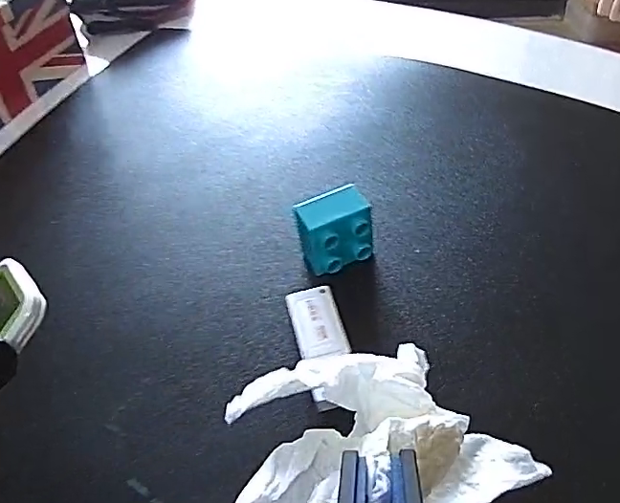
Query: Given the surface at <524, 365> and the surface at <427, 220>, return the one farther from the camera.
Result: the surface at <427, 220>
Query: i need the depth for the surface at <434, 349>
Report lengths in cm. Round it.
Result: 25 centimetres
Query: Estimate depth: the surface at <607, 373>. Report lengths in cm. Round it.
Result: 22 centimetres
Query: How far off is the surface at <397, 135> from whoever took this picture? Report lengths in cm. Round it.
Result: 35 centimetres
Query: the surface at <348, 323> vs the surface at <594, 470>, which is further away
Result: the surface at <348, 323>
Query: Estimate the distance that separates the surface at <607, 373> and the surface at <397, 135>. Report lengths in cm. Round it.
Result: 19 centimetres
Query: How far is the surface at <594, 470> located from the surface at <348, 323>? Report lengths in cm. Round it.
Result: 12 centimetres
